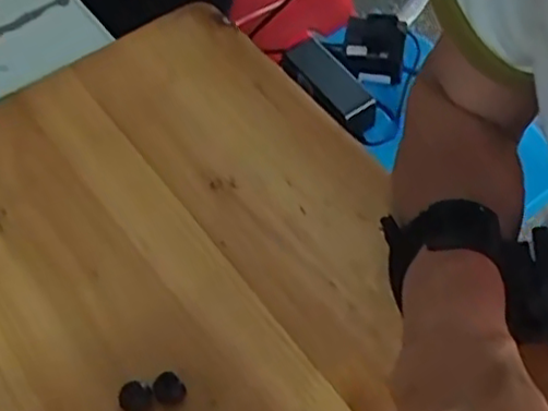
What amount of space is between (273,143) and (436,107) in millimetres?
107

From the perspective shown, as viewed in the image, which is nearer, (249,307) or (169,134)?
(249,307)

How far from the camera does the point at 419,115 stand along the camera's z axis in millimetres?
393

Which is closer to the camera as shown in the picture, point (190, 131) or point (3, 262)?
point (3, 262)

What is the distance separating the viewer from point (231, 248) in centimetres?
40.3

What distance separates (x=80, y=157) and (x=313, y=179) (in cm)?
14.7

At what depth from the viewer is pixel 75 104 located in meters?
0.483

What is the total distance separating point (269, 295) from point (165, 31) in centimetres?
23.2

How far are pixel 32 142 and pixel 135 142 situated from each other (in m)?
0.064

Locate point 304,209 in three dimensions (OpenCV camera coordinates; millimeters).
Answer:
(18, 3, 411)

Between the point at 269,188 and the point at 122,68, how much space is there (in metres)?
0.155

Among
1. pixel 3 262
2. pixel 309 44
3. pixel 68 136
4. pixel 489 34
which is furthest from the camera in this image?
pixel 309 44

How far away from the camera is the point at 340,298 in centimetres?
37.9

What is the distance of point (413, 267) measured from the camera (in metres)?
0.307

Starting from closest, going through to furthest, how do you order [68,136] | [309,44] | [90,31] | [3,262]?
1. [3,262]
2. [68,136]
3. [90,31]
4. [309,44]

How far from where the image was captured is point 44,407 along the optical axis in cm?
36.5

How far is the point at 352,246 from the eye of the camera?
0.395m

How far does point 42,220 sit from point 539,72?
0.950ft

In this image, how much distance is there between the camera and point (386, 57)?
893 mm

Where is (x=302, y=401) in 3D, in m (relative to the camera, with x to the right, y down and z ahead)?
(0.014, 0.097, 0.349)

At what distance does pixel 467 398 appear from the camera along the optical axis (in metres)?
0.210

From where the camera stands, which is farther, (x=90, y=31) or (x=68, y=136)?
(x=90, y=31)

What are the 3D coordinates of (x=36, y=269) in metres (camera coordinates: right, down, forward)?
(-0.134, 0.036, 0.409)
